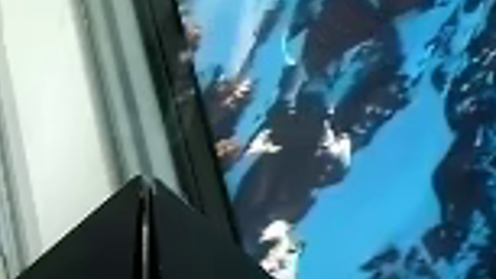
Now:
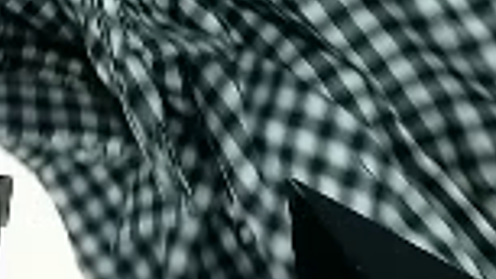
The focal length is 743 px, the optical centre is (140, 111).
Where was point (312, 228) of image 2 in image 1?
on the gripper
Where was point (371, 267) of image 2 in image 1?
on the gripper
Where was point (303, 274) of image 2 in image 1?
on the gripper
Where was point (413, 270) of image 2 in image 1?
on the gripper
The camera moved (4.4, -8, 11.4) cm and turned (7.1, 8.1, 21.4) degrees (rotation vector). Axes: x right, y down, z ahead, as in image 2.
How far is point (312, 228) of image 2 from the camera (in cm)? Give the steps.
Match in image 1: it moves with the camera, so can't triangulate
Depth by eye ≈ 14.5 cm
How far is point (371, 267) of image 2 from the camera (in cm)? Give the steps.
Match in image 1: it moves with the camera, so can't triangulate
Depth by eye ≈ 11.9 cm
